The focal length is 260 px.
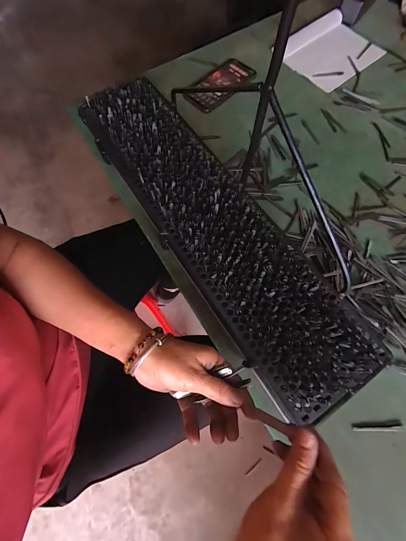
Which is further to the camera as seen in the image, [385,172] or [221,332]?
[385,172]

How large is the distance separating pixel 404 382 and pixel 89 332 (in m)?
0.424

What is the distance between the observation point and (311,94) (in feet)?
1.800

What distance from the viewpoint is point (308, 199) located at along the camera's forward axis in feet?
1.551

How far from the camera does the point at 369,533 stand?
0.317 metres

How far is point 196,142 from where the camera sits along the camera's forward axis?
1.329 feet

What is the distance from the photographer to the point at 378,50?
1.959 feet

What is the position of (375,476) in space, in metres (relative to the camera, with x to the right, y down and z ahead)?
(0.212, 0.254, 0.339)

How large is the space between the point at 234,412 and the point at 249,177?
0.377m

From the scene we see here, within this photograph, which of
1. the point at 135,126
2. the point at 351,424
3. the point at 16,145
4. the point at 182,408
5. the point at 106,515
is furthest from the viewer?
the point at 16,145

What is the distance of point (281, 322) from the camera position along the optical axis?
324 mm

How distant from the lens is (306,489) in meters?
0.227

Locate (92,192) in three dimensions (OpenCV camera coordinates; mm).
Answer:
(-502, -355, 1145)

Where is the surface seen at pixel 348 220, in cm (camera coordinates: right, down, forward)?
(25.4, -8.9, 45.9)

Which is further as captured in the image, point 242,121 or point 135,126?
point 242,121

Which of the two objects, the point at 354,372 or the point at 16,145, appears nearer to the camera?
the point at 354,372

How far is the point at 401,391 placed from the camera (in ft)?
1.221

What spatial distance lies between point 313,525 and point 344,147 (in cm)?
56.5

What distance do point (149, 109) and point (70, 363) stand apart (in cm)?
41.2

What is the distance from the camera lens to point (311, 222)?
1.475 feet

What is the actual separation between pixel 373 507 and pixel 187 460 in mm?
700

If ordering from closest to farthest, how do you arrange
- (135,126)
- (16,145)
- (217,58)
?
(135,126)
(217,58)
(16,145)

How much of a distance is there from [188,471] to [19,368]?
0.857 metres
